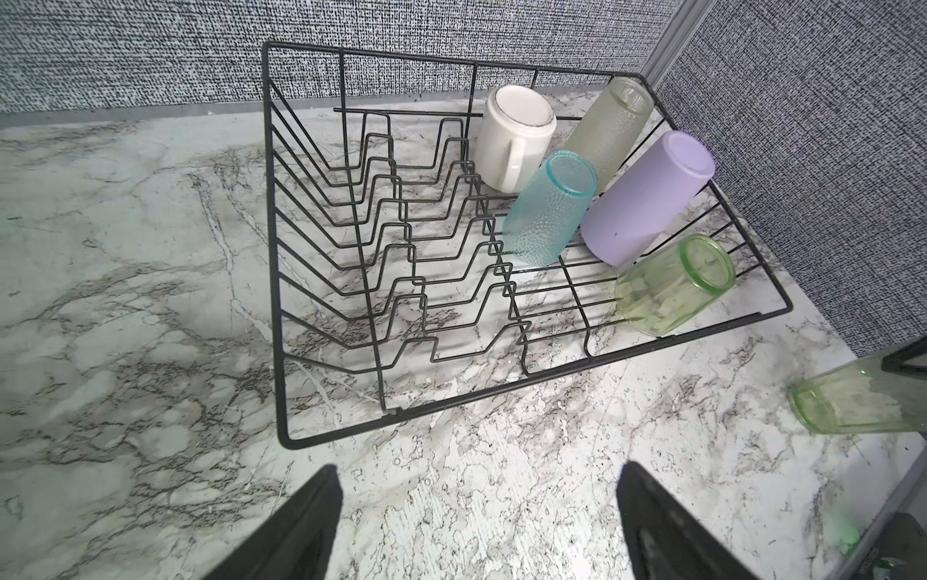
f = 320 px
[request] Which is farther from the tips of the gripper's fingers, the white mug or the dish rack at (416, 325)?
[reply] The white mug
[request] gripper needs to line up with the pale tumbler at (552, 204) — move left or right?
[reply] Right
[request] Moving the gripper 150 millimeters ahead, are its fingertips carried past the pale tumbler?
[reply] No
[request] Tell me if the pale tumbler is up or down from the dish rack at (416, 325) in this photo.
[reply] Up
